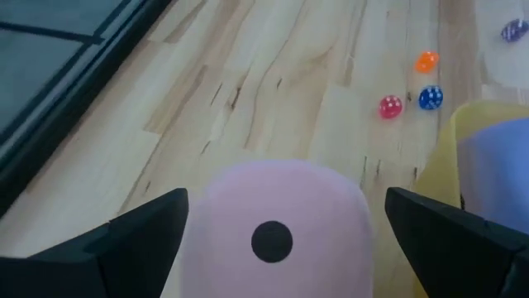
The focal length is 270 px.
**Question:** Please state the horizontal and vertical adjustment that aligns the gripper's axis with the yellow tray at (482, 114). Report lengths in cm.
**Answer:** Go 10.9 cm to the right and 2.5 cm up.

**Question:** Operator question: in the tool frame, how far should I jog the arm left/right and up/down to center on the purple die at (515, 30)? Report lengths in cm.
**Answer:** To line the gripper up with the purple die at (515, 30) in its own frame, it should move 22.4 cm to the right and 7.7 cm up.

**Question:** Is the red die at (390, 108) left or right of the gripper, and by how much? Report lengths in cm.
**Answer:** About 9.3 cm to the right, I think.

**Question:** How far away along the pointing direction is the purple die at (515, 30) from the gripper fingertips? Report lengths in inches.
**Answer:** 7.0 in.

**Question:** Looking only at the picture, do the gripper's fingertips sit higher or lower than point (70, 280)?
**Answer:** In the picture, the gripper's fingertips appear higher than point (70, 280).

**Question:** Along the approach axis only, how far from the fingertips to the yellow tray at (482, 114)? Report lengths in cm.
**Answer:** About 4.8 cm.

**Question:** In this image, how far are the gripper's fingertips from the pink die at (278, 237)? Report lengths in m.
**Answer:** Approximately 0.017 m.

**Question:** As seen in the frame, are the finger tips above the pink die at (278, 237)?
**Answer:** Yes.

